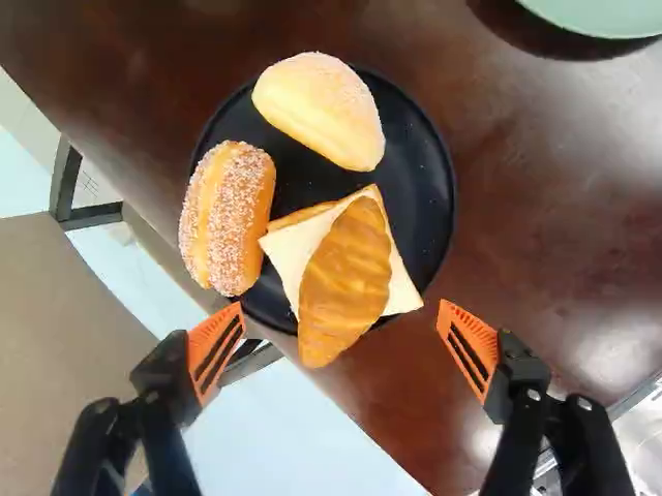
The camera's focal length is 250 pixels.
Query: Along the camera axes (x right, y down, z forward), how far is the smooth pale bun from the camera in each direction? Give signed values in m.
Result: (-0.019, -0.114, 0.173)
